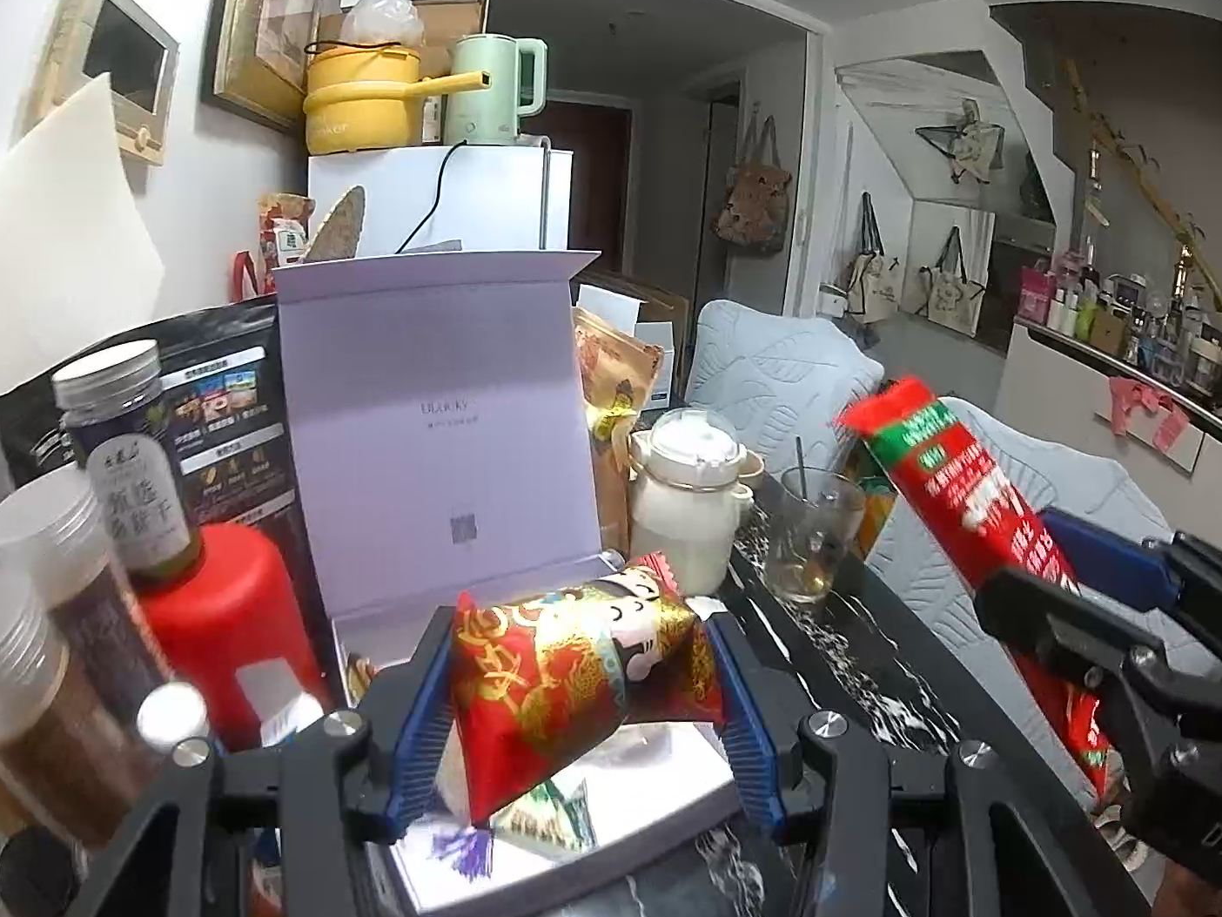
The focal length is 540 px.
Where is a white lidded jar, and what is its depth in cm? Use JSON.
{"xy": [690, 493], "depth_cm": 41.8}
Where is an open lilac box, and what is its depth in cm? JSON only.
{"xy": [442, 449], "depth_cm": 37.1}
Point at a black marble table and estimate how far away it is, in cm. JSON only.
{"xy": [842, 658], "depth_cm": 40.9}
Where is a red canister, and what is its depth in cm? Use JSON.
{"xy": [233, 615], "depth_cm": 21.8}
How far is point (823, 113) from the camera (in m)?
1.519
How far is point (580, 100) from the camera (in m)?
3.123
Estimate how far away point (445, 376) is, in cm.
36.9
